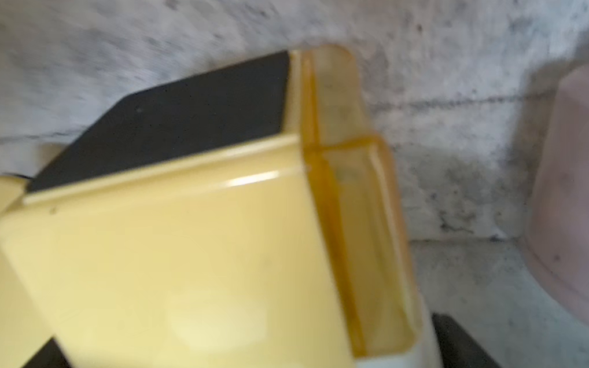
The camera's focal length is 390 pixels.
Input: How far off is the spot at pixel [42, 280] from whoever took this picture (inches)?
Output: about 2.5in
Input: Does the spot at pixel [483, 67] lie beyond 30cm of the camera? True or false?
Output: false
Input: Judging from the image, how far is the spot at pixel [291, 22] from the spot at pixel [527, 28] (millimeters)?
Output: about 73mm
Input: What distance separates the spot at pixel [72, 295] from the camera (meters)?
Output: about 0.064m
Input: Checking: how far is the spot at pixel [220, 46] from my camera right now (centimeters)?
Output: about 13.0cm
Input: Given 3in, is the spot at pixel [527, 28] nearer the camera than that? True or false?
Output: false
